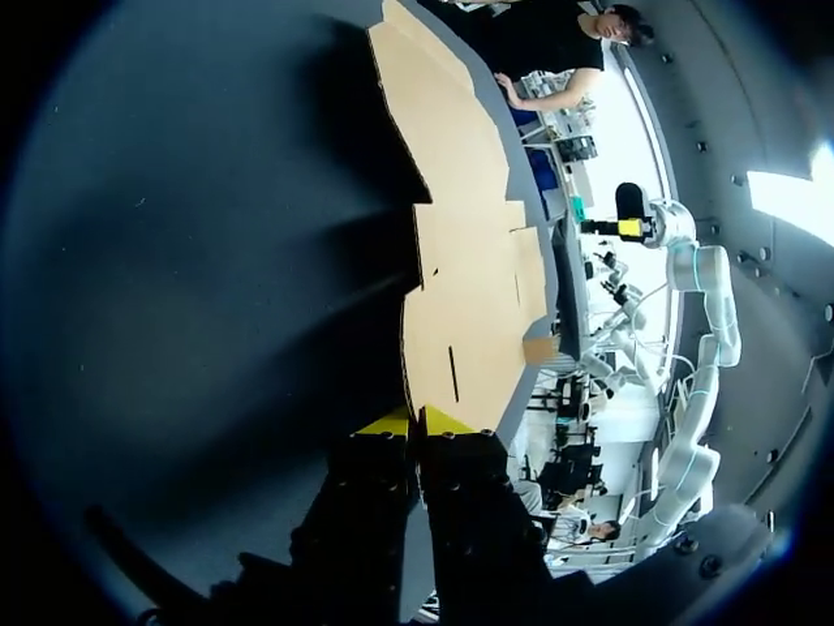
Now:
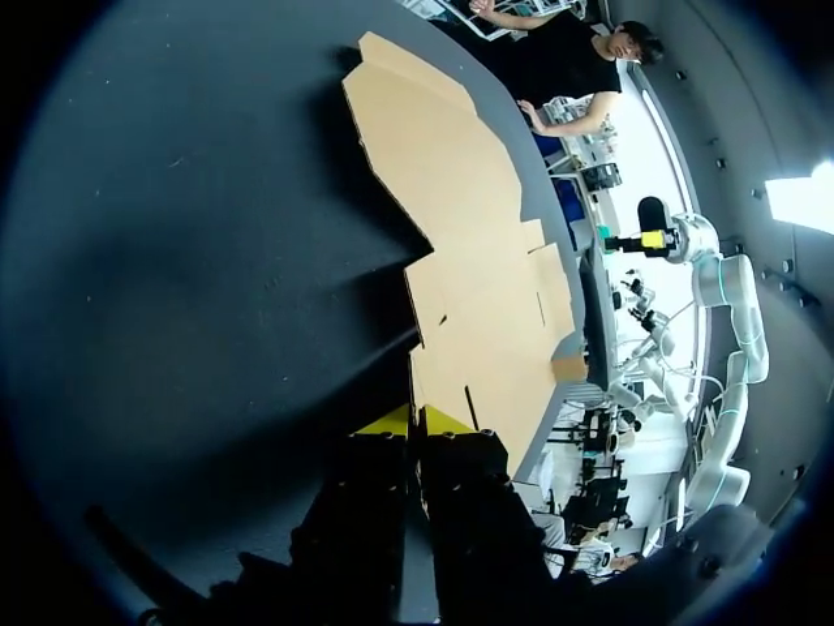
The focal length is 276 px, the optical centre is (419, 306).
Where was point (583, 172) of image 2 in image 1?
[557, 143]
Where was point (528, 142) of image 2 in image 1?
[506, 119]
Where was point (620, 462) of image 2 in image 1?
[593, 429]
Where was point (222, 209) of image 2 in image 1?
[198, 241]
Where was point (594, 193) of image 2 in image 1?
[569, 164]
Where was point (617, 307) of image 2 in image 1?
[589, 276]
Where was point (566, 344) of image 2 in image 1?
[538, 327]
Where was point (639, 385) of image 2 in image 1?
[610, 355]
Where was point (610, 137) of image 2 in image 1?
[587, 110]
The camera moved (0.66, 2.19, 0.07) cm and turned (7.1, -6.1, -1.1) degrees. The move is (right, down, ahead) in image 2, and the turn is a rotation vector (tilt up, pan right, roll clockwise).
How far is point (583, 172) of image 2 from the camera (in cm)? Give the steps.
Same point in image 1: (557, 143)
Lens distortion: too large to triangulate
Estimated depth ≈ 324.9 cm
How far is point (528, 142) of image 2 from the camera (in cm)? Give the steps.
Same point in image 1: (506, 119)
Lens distortion: too large to triangulate
Estimated depth ≈ 51.2 cm
